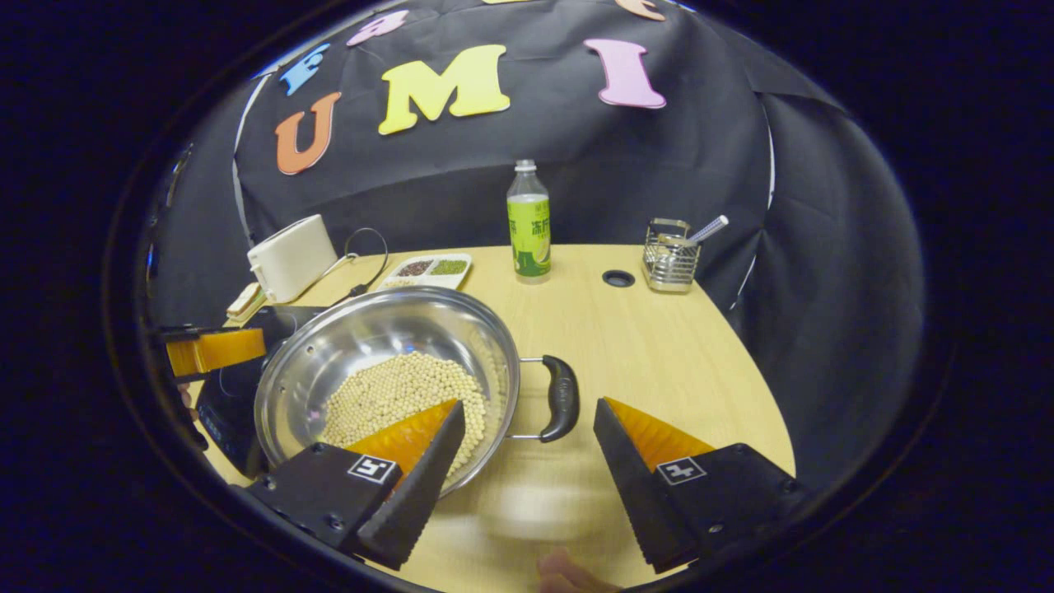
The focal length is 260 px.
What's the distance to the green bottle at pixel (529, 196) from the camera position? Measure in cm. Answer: 34.5 centimeters
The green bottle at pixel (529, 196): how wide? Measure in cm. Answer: 5.9 centimeters
